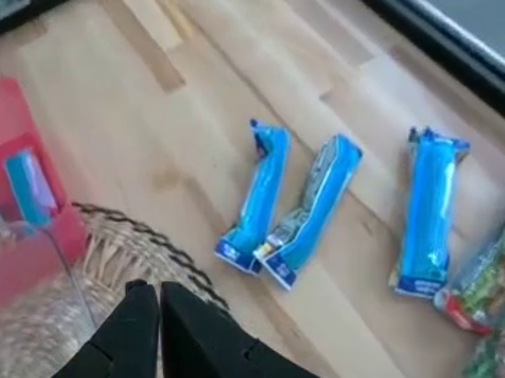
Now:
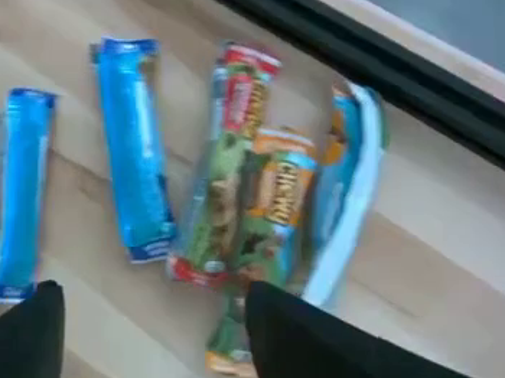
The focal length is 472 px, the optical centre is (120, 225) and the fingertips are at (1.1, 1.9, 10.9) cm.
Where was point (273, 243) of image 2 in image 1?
out of view
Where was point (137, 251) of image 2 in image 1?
[407, 283]
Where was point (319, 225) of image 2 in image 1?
out of view
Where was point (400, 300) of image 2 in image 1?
out of view
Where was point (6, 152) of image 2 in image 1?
[321, 170]
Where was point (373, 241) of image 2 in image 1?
out of view
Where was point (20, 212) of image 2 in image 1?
[318, 217]
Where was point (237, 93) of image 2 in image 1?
out of view
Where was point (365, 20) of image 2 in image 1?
out of view
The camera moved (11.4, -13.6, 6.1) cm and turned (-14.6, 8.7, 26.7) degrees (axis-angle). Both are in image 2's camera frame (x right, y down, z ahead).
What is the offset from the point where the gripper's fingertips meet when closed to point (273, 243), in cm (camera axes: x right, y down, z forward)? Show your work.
In image 1: out of view, so can't triangulate
Depth by eye: about 23.8 cm
Right of the camera = (x - centre x) * depth / focal length = (273 - 120) * 23.8 / 472 = 7.7 cm
Down from the camera = (y - centre y) * depth / focal length = (243 - 225) * 23.8 / 472 = 0.9 cm
From the fingertips = (right, down, depth) - fingertips = (7.7, 0.9, 23.8) - (1.1, 1.9, 10.9) = (6.6, -1.0, 12.9) cm
Is that point where the fingertips would close? no
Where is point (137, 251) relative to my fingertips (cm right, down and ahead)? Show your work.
In image 1: (407, 283)
Lens distortion: small
Without the rotation = (407, 283) rotated by (14.6, -8.7, -26.7) degrees = (295, 52)
Shift in y = 52 - 251 = -199 px
Pixels from centre = 52 - 225 = -173 px
Depth = (focal length * move down - pixels from centre * move ahead) / shift = (472 * (-13.6) - (-173) * 6.1) / (-199) = (-6419.2 - (-1055.3)) / (-199) = -5363.9 / (-199) = 27.0 cm
Right of the camera = (x - centre x) * depth / focal length = (137 - 120) * 27.0 / 472 = 1.0 cm
Down from the camera = (y - centre y) * depth / focal length = (251 - 225) * 27.0 / 472 = 1.5 cm
From the fingertips = (right, down, depth) - fingertips = (1.0, 1.5, 27.0) - (1.1, 1.9, 10.9) = (-0.1, -0.4, 16.1) cm
Is that point where the fingertips would close? no
